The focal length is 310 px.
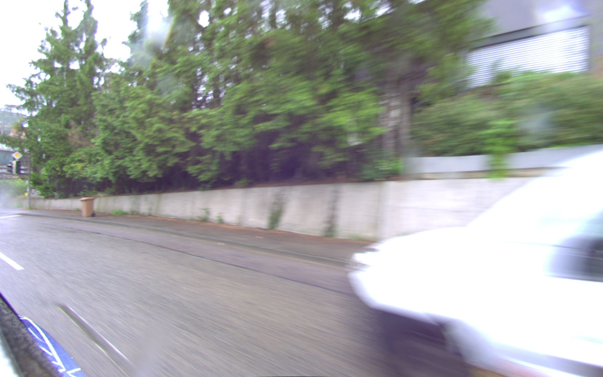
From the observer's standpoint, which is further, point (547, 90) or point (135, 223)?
point (135, 223)

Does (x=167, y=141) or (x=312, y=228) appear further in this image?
(x=167, y=141)

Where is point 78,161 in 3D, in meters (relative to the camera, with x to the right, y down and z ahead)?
(-12.42, -1.41, 17.86)

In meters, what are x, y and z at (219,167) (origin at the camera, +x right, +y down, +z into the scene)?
(-2.79, -0.68, 11.30)

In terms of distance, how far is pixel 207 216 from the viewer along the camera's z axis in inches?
478

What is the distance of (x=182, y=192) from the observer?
13.6 meters

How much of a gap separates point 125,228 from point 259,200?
219 inches

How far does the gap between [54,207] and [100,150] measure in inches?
300

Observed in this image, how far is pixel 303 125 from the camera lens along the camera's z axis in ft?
24.2

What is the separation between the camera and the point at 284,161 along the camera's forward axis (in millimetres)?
9609

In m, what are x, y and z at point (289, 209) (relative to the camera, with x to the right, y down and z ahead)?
(-0.24, 0.65, 9.49)

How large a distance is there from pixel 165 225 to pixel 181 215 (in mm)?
1659

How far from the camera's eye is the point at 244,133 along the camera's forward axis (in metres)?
7.70

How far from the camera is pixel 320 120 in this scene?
7.04 m

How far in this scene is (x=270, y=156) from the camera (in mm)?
10052

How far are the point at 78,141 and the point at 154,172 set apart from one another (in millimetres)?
7293

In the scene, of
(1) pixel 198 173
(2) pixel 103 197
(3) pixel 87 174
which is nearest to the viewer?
(1) pixel 198 173

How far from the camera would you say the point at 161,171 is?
12261mm

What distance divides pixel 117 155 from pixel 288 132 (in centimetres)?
1001

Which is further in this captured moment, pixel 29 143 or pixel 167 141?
pixel 29 143

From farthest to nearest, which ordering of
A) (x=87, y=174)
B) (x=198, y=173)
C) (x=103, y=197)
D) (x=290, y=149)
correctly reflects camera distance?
(x=103, y=197) > (x=87, y=174) > (x=198, y=173) > (x=290, y=149)

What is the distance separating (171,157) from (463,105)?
10.1m

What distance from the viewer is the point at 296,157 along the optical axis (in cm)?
977
